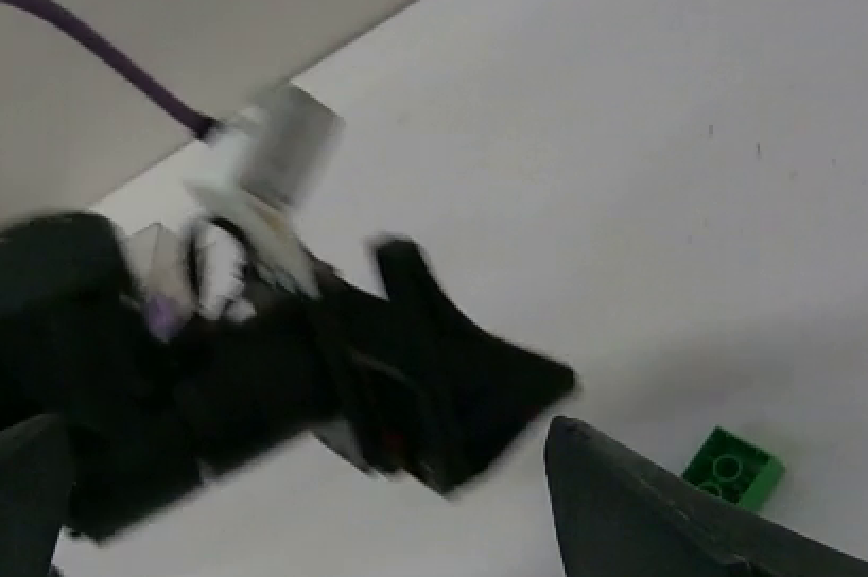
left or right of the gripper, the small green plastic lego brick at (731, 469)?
Right
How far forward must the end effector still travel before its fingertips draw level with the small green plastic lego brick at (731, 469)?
12.5 cm
